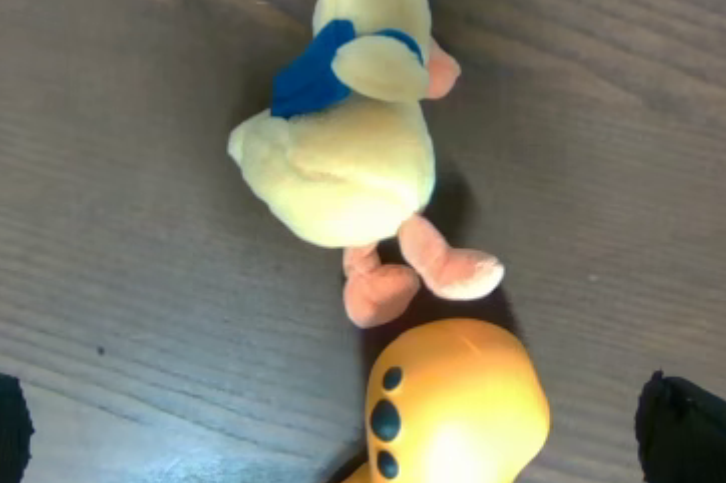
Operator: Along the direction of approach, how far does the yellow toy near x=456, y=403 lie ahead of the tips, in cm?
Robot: 9 centimeters more.
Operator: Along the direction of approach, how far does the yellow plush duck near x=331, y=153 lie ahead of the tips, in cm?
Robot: 14 centimeters more.
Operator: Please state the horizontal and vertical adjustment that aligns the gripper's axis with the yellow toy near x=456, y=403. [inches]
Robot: Move the gripper 2 inches right and 4 inches down.
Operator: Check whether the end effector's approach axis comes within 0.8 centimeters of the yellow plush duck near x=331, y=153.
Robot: nope
